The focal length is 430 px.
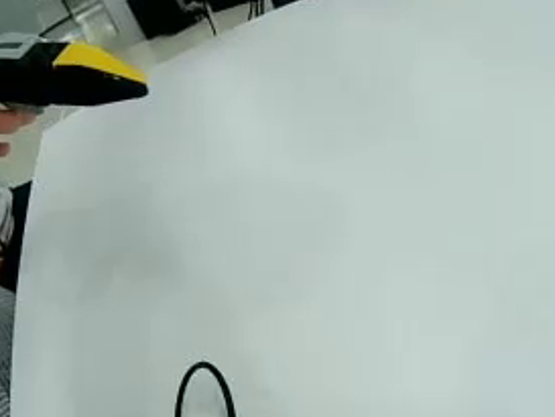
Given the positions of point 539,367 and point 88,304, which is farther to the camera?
point 88,304

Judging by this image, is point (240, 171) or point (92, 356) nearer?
point (92, 356)

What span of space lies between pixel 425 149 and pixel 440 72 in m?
0.089

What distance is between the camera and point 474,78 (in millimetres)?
258

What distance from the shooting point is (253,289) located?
0.186 meters

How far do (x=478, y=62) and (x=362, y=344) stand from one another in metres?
0.226

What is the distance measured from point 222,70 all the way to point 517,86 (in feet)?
0.856

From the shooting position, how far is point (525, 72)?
0.248 metres

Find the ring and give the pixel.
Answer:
(202, 397)

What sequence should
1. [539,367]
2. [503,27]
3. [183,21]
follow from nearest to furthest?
[539,367] → [503,27] → [183,21]

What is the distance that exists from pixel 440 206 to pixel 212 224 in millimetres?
116

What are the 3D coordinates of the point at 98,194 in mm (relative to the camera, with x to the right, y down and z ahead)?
(-129, -11, 293)

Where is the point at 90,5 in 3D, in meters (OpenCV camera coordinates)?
(-2.285, -2.645, 4.681)

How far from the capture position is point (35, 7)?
14.757 feet

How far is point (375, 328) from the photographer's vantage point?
15.4 cm

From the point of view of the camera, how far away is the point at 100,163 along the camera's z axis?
1.079 feet

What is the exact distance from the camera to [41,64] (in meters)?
0.170

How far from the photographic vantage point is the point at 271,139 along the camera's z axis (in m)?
0.271
